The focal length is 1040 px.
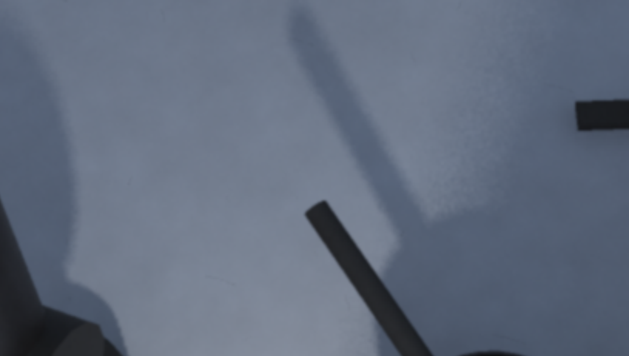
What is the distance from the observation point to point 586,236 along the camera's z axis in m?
0.959

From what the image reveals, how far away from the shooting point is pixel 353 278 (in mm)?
850

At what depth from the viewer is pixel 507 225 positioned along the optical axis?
973 mm

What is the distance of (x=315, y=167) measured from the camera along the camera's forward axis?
102.5cm

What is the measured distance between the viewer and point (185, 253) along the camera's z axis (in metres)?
0.999

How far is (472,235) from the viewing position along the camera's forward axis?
0.973 metres
